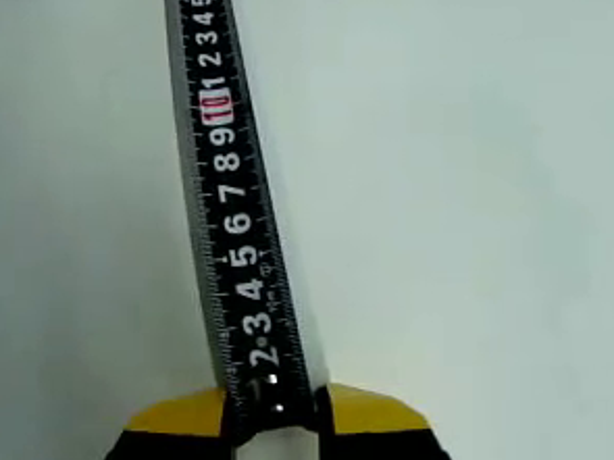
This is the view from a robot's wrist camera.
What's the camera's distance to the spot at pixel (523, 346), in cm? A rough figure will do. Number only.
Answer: 14
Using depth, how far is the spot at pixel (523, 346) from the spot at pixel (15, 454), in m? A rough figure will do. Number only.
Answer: 0.19
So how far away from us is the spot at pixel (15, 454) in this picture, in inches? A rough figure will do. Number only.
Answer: 5
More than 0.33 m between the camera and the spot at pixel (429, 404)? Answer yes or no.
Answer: no
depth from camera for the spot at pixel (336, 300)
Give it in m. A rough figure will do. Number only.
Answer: 0.14
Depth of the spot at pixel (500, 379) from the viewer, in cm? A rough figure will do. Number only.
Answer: 14
